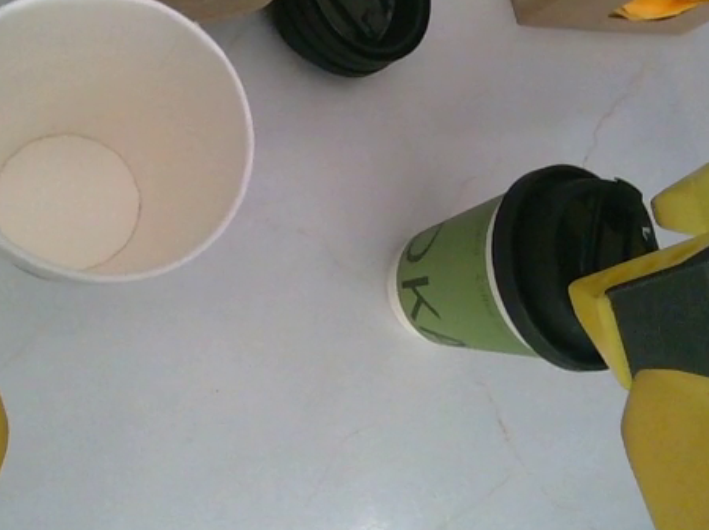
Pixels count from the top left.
Which side of the empty paper cup located at <93, 131> needs a block so the takeout coffee located at <491, 272> can't slide sideways into it, right or left, from the camera's view? right
In the camera's image, would moving the takeout coffee located at <491, 272> straight to the right head it toward the empty paper cup located at <93, 131>? no
